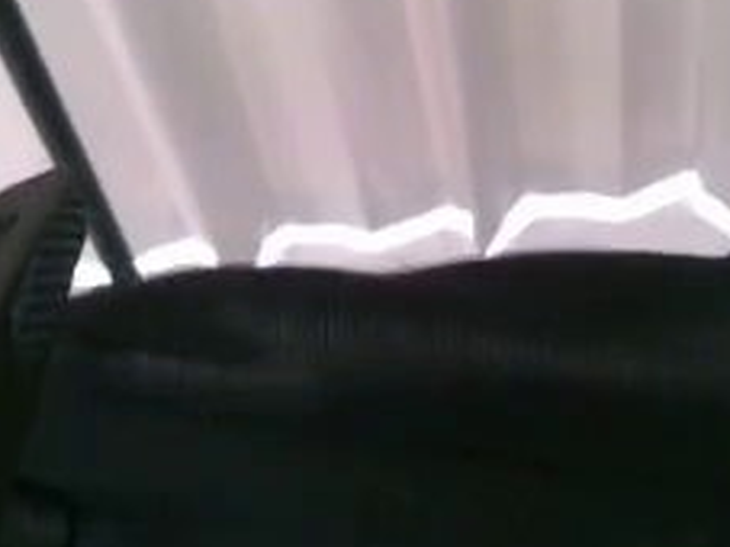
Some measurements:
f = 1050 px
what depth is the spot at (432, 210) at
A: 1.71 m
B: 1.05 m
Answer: A
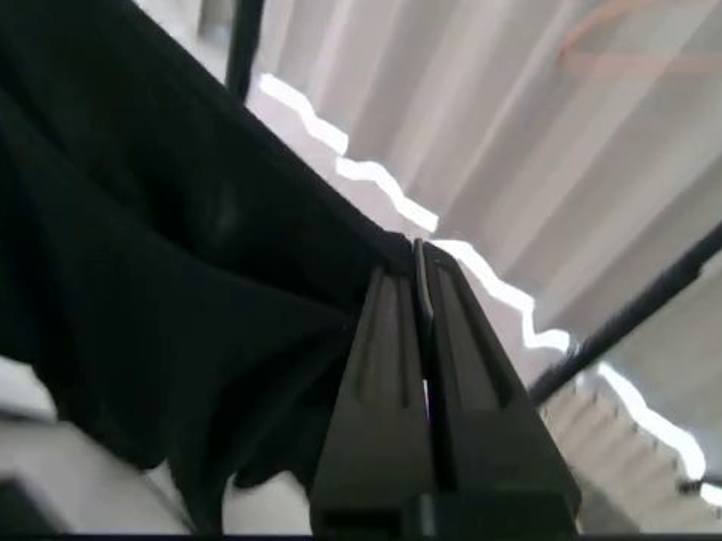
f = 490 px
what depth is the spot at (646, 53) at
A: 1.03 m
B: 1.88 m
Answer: A
